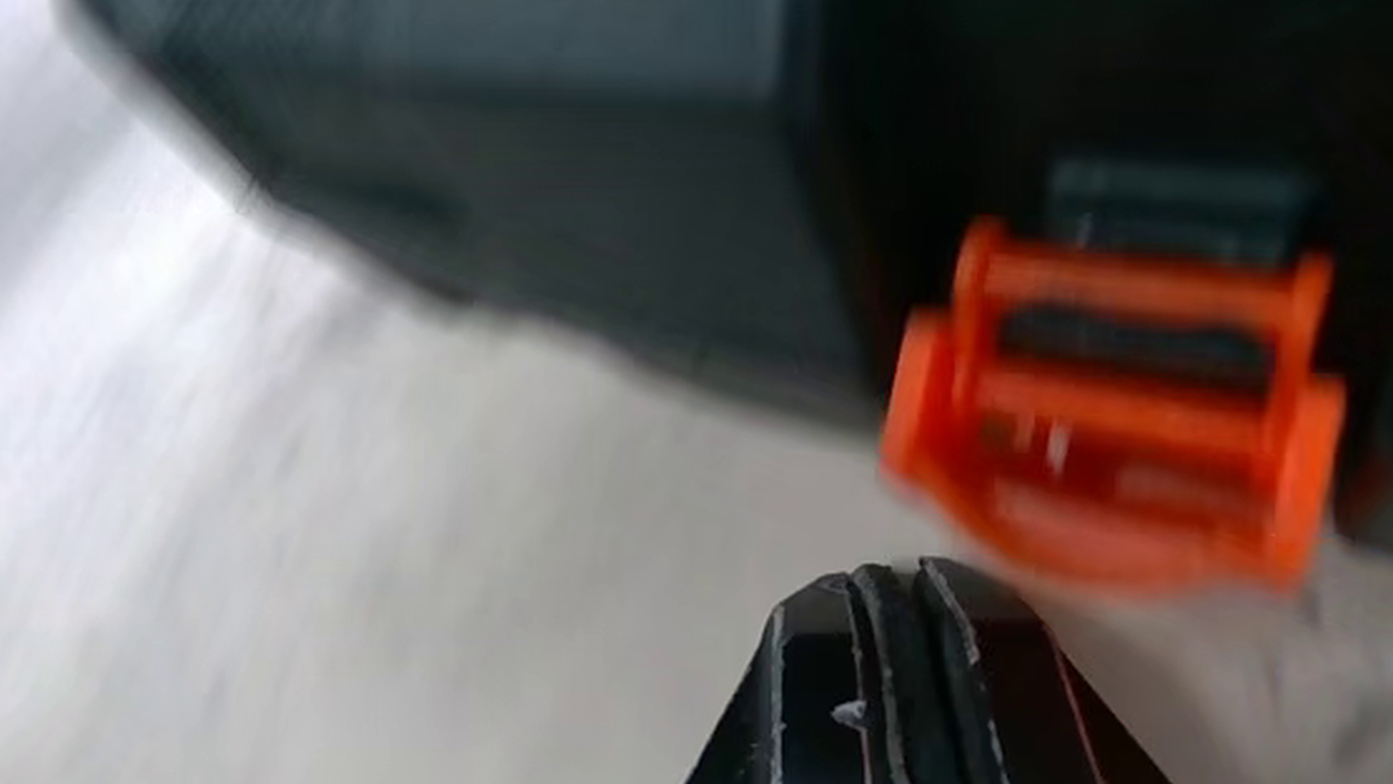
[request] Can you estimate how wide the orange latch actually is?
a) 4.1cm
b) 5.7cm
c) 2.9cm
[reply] c
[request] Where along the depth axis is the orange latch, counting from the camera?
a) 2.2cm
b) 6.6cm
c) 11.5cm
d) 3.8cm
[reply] b
